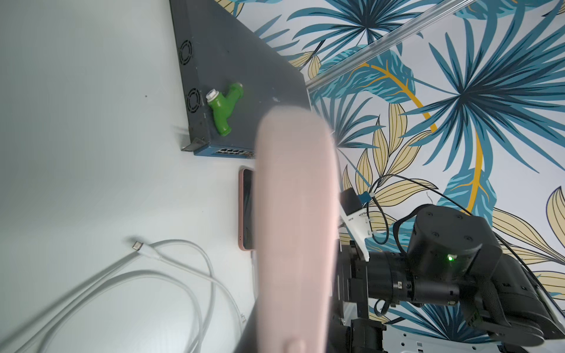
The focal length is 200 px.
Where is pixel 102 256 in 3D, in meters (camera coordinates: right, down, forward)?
(-0.188, 0.079, 0.207)

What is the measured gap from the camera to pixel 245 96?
400 mm

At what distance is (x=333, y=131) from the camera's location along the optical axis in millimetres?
821

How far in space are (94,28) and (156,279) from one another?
11.99 inches

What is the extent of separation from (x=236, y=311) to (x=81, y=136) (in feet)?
0.998

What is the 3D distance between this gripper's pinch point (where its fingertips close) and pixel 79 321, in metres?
0.222

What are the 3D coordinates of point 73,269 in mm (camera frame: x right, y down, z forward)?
(-199, 84, 188)

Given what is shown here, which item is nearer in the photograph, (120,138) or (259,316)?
(259,316)

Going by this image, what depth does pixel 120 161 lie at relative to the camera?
0.239m

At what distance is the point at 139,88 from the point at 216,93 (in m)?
0.102

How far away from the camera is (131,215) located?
0.235 m

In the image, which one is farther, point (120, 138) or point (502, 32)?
point (502, 32)

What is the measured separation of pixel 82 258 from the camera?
0.195 meters

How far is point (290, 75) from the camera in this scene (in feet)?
1.989

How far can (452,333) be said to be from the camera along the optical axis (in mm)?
612

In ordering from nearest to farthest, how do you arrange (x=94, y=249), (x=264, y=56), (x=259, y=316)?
(x=259, y=316) < (x=94, y=249) < (x=264, y=56)

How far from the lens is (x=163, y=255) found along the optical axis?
25.3 centimetres

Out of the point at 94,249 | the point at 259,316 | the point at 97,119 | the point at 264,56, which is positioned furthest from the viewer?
the point at 264,56

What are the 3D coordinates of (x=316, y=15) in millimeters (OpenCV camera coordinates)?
(97, -418, 550)

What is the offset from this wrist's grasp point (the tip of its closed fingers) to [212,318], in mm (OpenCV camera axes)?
(-100, 143, 191)

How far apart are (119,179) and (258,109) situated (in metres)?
0.276

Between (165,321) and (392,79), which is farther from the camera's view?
(392,79)

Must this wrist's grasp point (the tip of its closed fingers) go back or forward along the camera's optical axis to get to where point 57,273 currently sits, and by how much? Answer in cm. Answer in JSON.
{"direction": "forward", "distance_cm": 8.5}

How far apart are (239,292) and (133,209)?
0.205 m

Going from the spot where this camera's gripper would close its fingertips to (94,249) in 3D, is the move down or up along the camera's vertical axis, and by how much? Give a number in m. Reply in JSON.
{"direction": "down", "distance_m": 0.021}

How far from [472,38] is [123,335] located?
3.207 feet

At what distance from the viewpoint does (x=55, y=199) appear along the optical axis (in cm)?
18.9
